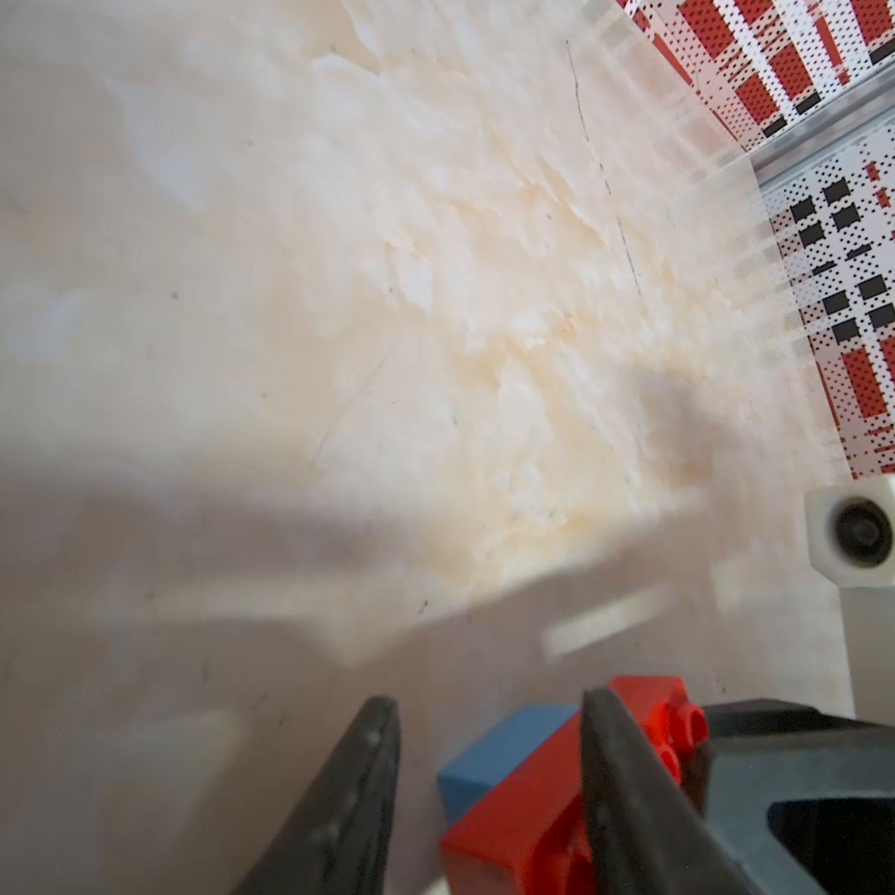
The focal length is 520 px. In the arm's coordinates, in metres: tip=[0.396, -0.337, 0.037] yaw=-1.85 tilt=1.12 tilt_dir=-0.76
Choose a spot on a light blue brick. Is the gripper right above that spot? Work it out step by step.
Light blue brick: pixel (506, 751)
Spot straight below the gripper: (397, 716)
Error right in the image ≈ 0.024 m
Error up in the image ≈ -0.008 m
Image right, in the arm's axes = (cos(yaw), sin(yaw)) = (cos(-1.85), sin(-1.85)) = (-0.276, -0.961)
Image up, in the arm's axes = (-sin(yaw), cos(yaw)) = (0.961, -0.276)
Move = error right * image right + error up * image up = 0.024 * (-0.276, -0.961) + (-0.008) * (0.961, -0.276) = (-0.014, -0.021) m
New position = tip + move = (0.396, -0.337) + (-0.014, -0.021) = (0.382, -0.358) m
Distance to move = sqrt((-0.014)^2 + (-0.021)^2) = 0.025 m
Lined up (within 0.02 m)? 0.025 >= 0.02, so no
